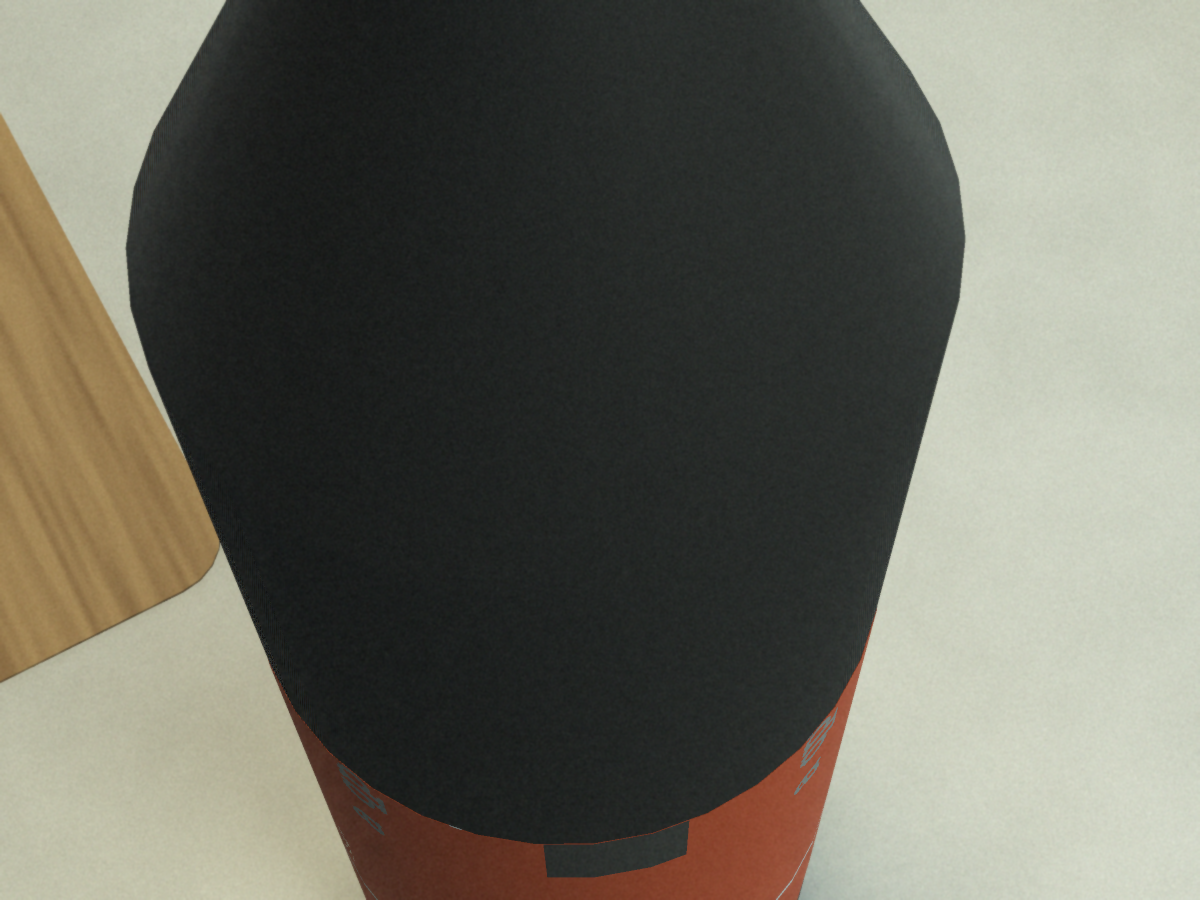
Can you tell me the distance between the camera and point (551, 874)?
26.6 cm

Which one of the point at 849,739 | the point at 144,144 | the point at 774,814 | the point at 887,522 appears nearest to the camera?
the point at 887,522

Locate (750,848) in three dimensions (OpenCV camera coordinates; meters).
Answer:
(0.022, 0.057, 0.284)

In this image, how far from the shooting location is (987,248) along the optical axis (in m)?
0.48

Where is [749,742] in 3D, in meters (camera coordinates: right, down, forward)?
(0.018, 0.036, 0.241)

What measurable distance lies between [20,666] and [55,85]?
6.44 inches

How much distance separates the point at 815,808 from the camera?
0.31 meters

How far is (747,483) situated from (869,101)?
0.04 metres

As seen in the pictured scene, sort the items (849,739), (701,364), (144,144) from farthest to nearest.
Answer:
(144,144) → (849,739) → (701,364)

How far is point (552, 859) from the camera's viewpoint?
0.855 ft

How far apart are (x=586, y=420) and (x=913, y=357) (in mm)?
37

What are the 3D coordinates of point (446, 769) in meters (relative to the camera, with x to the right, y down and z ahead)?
(-0.018, 0.038, 0.236)

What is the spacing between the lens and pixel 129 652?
43.7 cm

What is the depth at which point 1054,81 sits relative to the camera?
0.51 m

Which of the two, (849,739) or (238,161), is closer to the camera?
(238,161)

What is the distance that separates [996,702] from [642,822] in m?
0.20

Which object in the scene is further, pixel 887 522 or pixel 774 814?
pixel 774 814

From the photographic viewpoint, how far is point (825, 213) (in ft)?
0.59

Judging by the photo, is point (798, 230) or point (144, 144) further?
point (144, 144)

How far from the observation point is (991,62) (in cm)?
51.3

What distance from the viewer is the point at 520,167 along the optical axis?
0.16m

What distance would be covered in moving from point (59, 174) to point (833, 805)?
0.25 metres

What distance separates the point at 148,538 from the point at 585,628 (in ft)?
0.90
